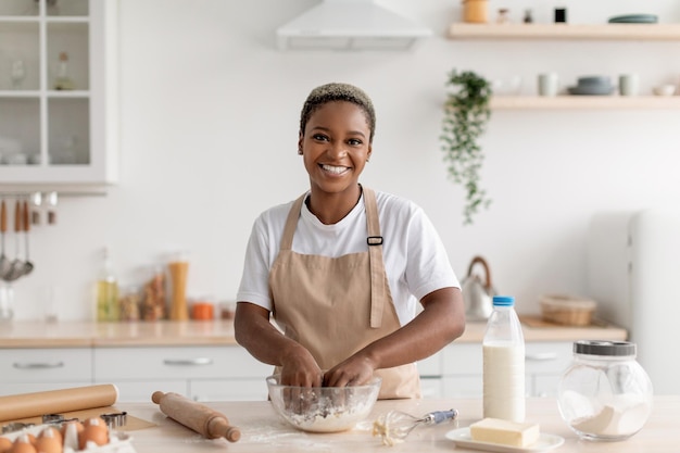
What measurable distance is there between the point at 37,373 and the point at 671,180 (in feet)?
9.31

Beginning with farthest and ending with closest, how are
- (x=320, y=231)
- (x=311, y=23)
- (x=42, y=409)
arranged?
(x=311, y=23)
(x=320, y=231)
(x=42, y=409)

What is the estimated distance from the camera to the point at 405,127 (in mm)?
3982

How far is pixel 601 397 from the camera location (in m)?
1.63

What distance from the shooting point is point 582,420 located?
1656 mm

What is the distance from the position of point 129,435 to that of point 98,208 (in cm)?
248

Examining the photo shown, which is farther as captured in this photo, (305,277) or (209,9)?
(209,9)

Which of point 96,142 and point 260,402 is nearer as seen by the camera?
point 260,402

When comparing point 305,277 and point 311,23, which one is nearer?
point 305,277

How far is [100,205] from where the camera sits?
3.95 m

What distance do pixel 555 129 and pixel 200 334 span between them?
182 cm

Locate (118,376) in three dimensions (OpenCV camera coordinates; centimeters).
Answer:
(-84, 57, 341)

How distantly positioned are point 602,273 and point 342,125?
2187 millimetres

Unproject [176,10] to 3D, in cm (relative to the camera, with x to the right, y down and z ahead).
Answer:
(-72, -95, 394)

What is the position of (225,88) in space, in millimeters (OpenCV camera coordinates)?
(-504, -607, 3957)

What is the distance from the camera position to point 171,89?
12.9 feet

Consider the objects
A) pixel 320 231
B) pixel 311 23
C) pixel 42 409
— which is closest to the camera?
pixel 42 409

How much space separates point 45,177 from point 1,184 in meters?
0.20

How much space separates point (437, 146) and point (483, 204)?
337mm

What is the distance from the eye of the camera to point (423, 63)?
3.99 meters

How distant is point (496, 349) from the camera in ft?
5.81

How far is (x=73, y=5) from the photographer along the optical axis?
3.67 meters

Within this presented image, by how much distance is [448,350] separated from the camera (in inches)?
136
